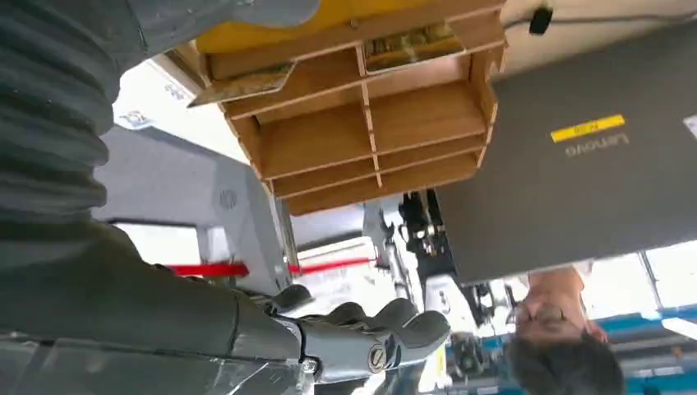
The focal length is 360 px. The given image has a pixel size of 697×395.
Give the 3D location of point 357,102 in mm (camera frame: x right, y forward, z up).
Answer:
(8, 326, 90)

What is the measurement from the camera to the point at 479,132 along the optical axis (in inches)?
12.09

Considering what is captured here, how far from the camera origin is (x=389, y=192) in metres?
0.347

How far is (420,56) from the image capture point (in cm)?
20.4

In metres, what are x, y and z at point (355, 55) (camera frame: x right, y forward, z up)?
(0.005, 0.253, 0.103)

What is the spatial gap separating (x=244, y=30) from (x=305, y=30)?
37 mm

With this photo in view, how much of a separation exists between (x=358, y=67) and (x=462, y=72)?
0.392 ft

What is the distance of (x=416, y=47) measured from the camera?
0.689ft

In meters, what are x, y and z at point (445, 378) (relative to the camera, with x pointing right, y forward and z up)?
(0.605, 2.205, -1.114)

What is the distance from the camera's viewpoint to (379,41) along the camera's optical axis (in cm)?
22.0

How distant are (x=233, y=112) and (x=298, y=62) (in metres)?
0.059

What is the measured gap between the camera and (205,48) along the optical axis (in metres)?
0.223

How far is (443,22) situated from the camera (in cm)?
22.1

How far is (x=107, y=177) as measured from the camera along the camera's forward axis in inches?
99.29

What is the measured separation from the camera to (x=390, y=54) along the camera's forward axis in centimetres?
21.0

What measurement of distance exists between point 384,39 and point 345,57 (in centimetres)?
4.2
